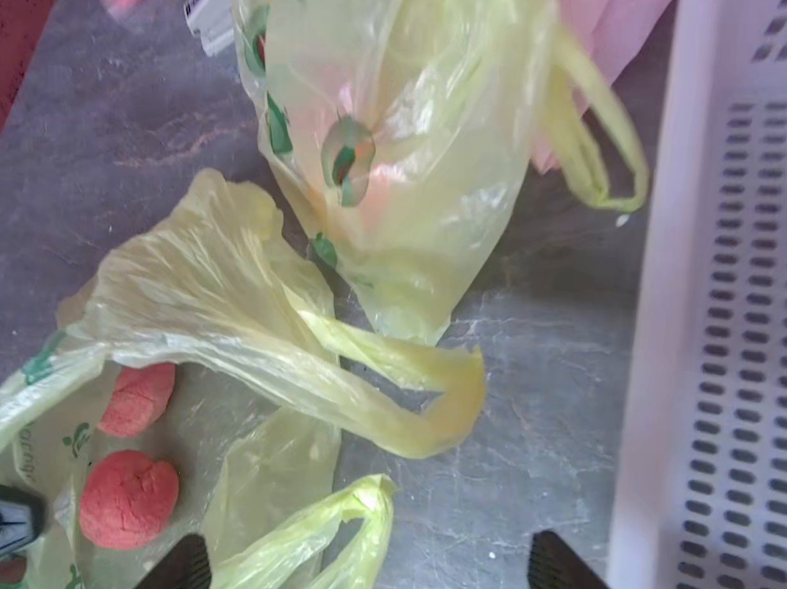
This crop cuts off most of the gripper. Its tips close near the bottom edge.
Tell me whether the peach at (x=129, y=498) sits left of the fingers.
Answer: yes
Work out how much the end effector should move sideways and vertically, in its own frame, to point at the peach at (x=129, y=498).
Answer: 154 mm left, 138 mm down
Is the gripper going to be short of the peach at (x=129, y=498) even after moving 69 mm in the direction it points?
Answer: yes
